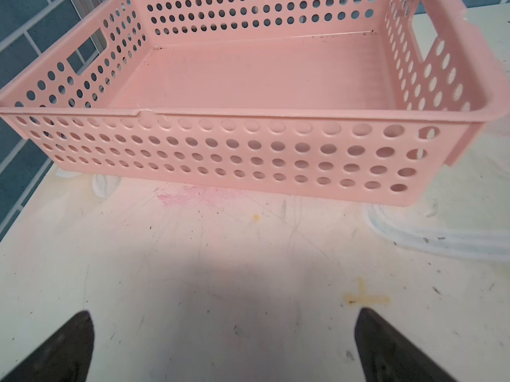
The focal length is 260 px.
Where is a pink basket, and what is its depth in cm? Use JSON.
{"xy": [263, 114], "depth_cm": 14.5}
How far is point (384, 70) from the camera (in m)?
0.269
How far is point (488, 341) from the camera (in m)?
0.134
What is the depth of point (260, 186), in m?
0.205
